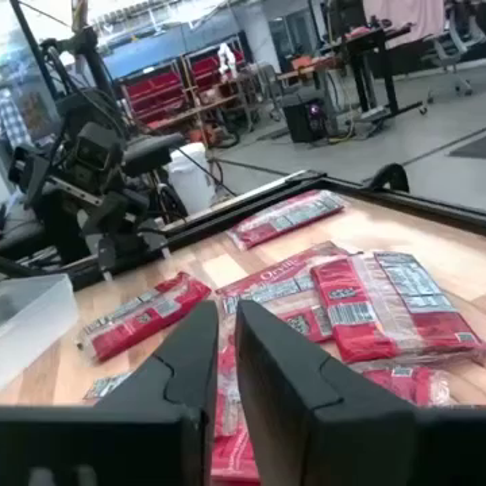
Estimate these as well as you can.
The barcode packet seen at x=400, y=324 and the red bag seen at x=162, y=305: which is further from the camera?
Options: the barcode packet | the red bag
the red bag
What does the red bag seen at x=162, y=305 measure lengthwise?
Options: 63.1 inches | 6.4 inches | 13.7 inches | 29.4 inches
6.4 inches
